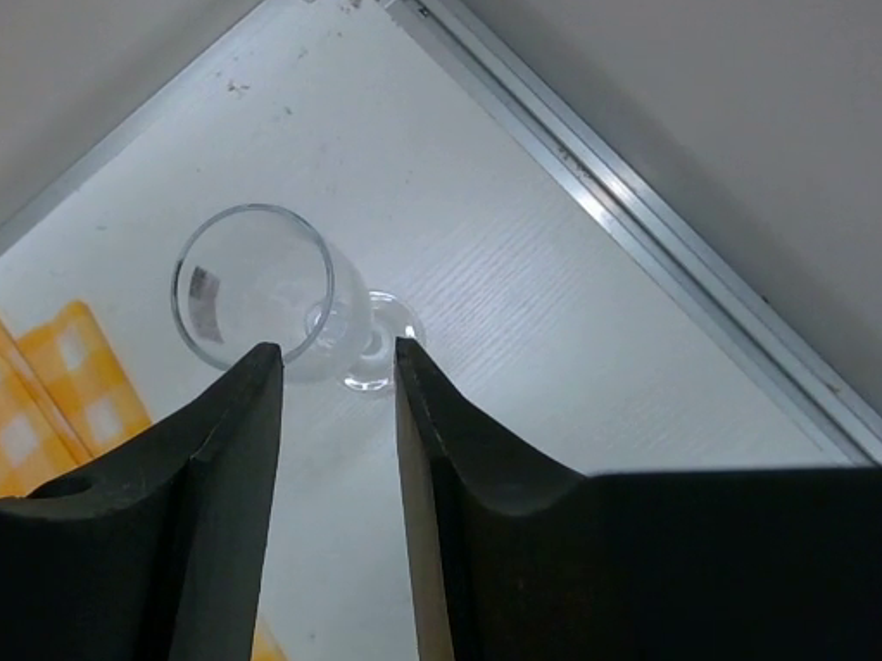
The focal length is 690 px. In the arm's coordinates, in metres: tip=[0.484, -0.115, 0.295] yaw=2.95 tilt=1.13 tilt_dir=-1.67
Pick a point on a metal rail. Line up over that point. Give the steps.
Metal rail: pixel (617, 201)
Going straight down, the gripper lands at: (441, 404)
Gap right in the picture ≈ 0.113 m
Gap up in the picture ≈ 0.125 m
Picture right, in the arm's axes = (cos(yaw), sin(yaw)) = (cos(2.95), sin(2.95)) = (-0.982, 0.190)
Picture up, in the arm's axes = (-sin(yaw), cos(yaw)) = (-0.190, -0.982)
Move = gap right · picture right + gap up · picture up = 0.113 · (-0.982, 0.190) + 0.125 · (-0.190, -0.982) = (-0.135, -0.101) m
Goal = tip + move = (0.484, -0.115) + (-0.135, -0.101) = (0.349, -0.216) m
Distance to move = √((-0.135)² + (-0.101)²) = 0.169 m
Lined up before the move (within 0.02 m)? 0.169 ≥ 0.02, so no
